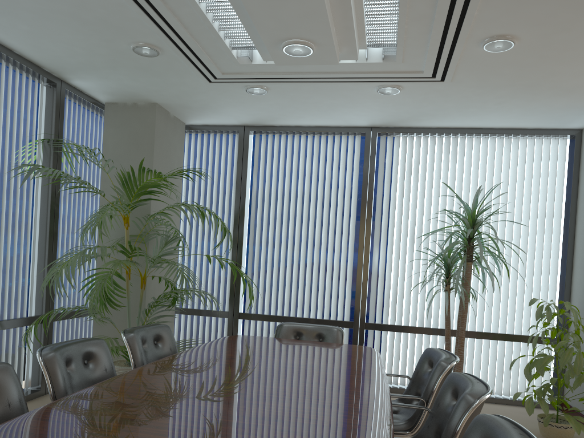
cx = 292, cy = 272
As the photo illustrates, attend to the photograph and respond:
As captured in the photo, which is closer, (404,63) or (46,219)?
(404,63)

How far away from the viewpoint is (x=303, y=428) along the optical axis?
2055 millimetres

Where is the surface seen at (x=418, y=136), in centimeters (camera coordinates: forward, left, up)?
(580, -146, 157)

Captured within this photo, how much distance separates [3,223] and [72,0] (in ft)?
6.64

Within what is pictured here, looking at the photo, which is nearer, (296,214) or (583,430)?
(583,430)

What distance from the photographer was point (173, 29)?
360 centimetres

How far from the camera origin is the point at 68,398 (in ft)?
7.46

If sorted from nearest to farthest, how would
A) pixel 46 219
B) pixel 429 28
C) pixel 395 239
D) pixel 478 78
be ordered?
pixel 429 28 < pixel 478 78 < pixel 46 219 < pixel 395 239

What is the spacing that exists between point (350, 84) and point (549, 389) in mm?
3210

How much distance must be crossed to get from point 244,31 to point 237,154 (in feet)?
8.27

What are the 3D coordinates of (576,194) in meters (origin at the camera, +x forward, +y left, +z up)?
(5.41, -3.06, 0.84)

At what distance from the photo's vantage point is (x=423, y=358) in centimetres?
372

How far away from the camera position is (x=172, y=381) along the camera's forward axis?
2680 millimetres

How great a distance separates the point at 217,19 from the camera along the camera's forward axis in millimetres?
3467

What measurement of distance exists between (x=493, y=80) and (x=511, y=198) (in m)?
1.82

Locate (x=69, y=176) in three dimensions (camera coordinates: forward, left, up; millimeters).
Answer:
(4162, 1843, 794)

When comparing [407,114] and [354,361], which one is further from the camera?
[407,114]

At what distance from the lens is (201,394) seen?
2.46m

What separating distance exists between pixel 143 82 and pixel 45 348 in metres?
2.93

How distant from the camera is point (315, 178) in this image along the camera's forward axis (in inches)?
237

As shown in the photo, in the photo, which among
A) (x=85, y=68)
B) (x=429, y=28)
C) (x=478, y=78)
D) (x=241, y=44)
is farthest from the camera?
(x=85, y=68)

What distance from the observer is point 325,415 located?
2.25m

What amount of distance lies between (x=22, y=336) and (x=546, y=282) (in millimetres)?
5402
